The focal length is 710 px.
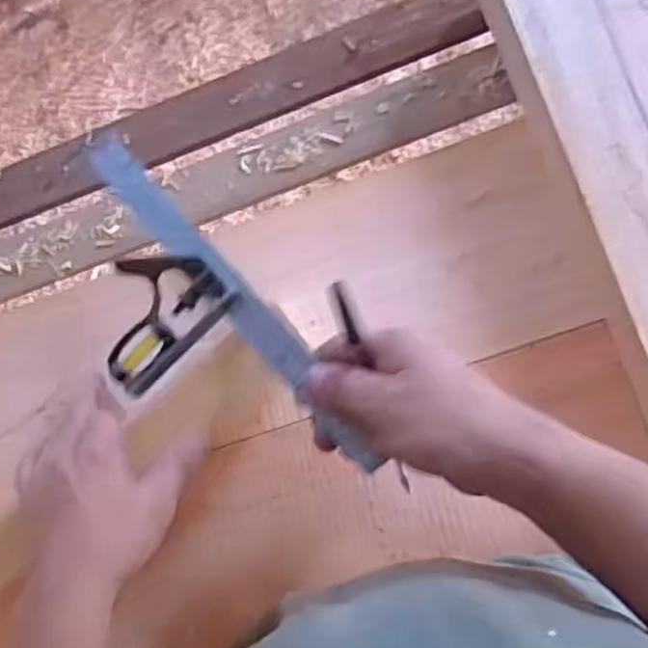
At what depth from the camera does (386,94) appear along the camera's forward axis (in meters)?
0.57

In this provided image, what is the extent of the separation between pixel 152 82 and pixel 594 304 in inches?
44.27

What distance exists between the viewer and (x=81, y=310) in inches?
20.22

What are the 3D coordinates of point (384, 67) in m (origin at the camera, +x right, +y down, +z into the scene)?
(0.039, -0.185, 0.579)

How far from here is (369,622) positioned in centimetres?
35.5

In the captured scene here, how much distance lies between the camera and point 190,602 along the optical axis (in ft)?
1.61

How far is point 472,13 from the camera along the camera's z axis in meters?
0.57

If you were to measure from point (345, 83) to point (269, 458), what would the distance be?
11.20 inches

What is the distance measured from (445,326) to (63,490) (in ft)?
0.95

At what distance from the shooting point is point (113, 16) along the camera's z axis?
1440mm

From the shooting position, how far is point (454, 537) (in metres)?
0.49

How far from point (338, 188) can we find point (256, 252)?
0.07 meters

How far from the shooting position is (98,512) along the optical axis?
38.3 centimetres

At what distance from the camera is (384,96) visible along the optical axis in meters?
0.57

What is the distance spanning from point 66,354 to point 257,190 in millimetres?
190

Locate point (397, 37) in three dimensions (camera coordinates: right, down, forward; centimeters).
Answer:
(4.7, -20.3, 57.0)

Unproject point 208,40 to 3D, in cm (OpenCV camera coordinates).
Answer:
(-23.2, -52.9, 143.7)
